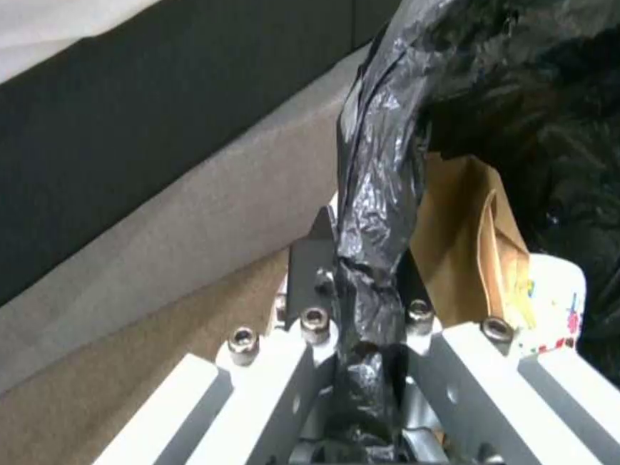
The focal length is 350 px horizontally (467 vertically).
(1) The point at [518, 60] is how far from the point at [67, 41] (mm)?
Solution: About 231 millimeters apart.
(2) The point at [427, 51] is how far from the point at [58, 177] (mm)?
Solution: About 247 millimeters apart.
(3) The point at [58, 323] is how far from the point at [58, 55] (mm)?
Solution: About 205 millimeters apart.
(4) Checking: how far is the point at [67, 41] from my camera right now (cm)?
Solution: That's 19.8 centimeters.
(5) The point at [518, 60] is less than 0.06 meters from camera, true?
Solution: No.
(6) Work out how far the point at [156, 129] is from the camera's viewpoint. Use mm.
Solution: Approximately 271 millimeters.
